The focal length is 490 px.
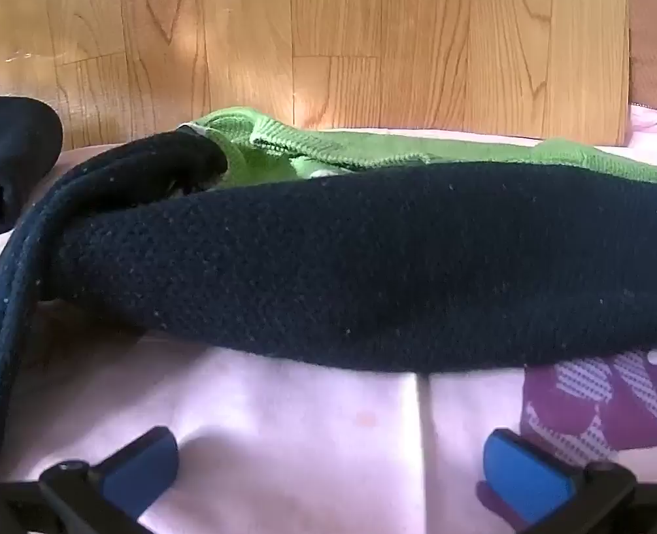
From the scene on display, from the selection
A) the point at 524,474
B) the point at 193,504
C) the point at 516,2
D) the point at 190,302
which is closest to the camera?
the point at 524,474

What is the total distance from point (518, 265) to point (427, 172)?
0.051 metres

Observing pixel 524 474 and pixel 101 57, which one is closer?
pixel 524 474

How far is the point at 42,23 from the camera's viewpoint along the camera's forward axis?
1.440ft

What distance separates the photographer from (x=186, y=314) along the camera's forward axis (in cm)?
17.0

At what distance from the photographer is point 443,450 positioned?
156mm

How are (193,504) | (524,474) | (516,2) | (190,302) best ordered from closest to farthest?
(524,474) → (193,504) → (190,302) → (516,2)

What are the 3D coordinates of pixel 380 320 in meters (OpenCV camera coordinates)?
(0.019, 0.020, 0.177)

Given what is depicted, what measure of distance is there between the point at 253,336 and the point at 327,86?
14.81 inches

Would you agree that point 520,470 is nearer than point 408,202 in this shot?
Yes

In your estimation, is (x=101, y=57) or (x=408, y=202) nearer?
(x=408, y=202)

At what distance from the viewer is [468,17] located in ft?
1.435

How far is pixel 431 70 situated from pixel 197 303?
1.312 feet

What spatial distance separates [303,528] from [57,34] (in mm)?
560

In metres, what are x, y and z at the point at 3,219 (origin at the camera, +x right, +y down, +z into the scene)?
(-0.250, -0.044, 0.315)

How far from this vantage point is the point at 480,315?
18.2 cm

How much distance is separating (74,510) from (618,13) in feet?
1.894

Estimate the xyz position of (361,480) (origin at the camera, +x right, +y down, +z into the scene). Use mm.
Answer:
(11, 69, 147)

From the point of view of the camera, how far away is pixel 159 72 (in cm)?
47.7

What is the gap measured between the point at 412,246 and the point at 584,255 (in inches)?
3.04

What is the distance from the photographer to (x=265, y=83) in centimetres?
48.3

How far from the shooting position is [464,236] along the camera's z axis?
0.581 ft

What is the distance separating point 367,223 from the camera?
0.171m
